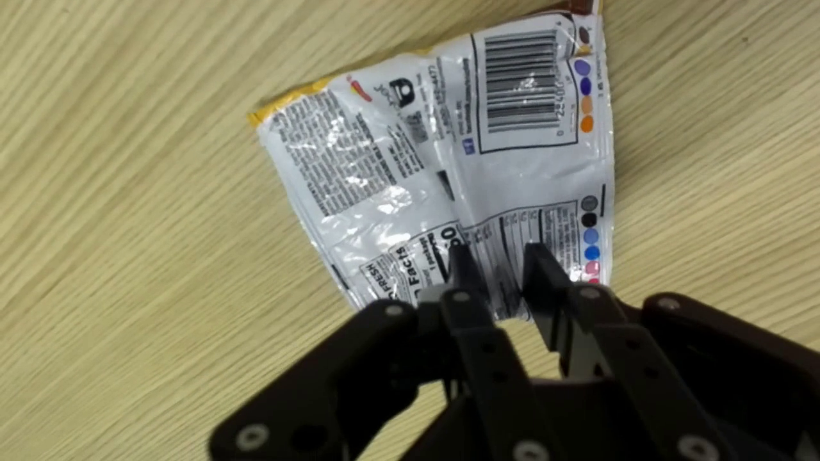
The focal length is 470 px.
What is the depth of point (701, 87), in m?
0.168
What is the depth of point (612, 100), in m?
0.172
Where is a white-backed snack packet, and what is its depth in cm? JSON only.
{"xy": [402, 186], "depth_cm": 17.5}
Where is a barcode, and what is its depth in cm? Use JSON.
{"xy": [522, 79], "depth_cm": 16.2}
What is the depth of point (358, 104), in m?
0.166
